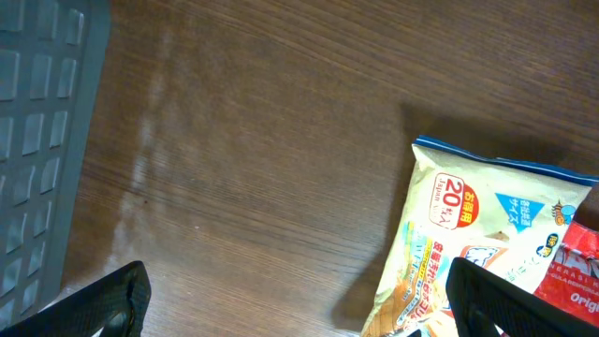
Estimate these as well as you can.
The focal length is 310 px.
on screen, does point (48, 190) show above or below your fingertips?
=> above
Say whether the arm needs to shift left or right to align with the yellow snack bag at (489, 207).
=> right
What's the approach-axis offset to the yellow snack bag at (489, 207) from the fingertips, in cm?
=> about 11.0 cm
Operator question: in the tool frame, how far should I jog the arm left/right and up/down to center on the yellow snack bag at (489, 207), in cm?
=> 13.5 cm to the right; 4.6 cm down
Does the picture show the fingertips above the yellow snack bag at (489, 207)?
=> no
